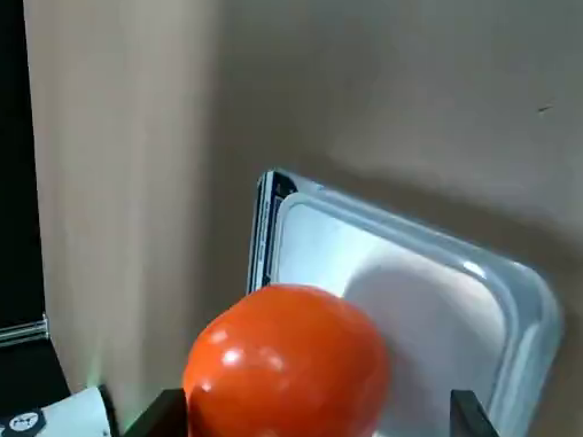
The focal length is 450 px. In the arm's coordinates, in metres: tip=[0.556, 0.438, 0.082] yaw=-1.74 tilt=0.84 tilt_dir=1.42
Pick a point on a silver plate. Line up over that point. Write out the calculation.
Silver plate: pixel (419, 328)
Where the gripper would land: (321, 393)
Error right in the picture ~ 0.006 m
Error up in the picture ~ 0.014 m
Picture right, in the arm's axes = (cos(yaw), sin(yaw)) = (cos(-1.74), sin(-1.74)) = (-0.168, -0.986)
Picture up, in the arm's axes = (-sin(yaw), cos(yaw)) = (0.986, -0.168)
Move = error right * picture right + error up * picture up = 0.006 * (-0.168, -0.986) + 0.014 * (0.986, -0.168) = (0.013, -0.008) m
Target = tip + move = (0.556, 0.438) + (0.013, -0.008) = (0.569, 0.430) m
Distance to move = sqrt(0.013**2 + (-0.008)**2) = 0.015 m
Lined up before the move (within 0.02 m)? 0.015 < 0.02, so yes
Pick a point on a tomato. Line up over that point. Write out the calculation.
Tomato: pixel (288, 396)
Where the gripper would land: (321, 393)
Error right in the picture ~ 0.005 m (measured parallel to the ground, though from here the point appears left of the landing spot)
Error up in the picture ~ 0.007 m
Picture right, in the arm's axes = (cos(yaw), sin(yaw)) = (cos(-1.74), sin(-1.74)) = (-0.168, -0.986)
Picture up, in the arm's axes = (-sin(yaw), cos(yaw)) = (0.986, -0.168)
Move = error right * picture right + error up * picture up = 0.005 * (-0.168, -0.986) + 0.007 * (0.986, -0.168) = (0.006, -0.006) m
Target = tip + move = (0.556, 0.438) + (0.006, -0.006) = (0.562, 0.432) m
Distance to move = sqrt(0.006**2 + (-0.006)**2) = 0.008 m
Lined up before the move (within 0.02 m)? 0.008 < 0.02, so yes
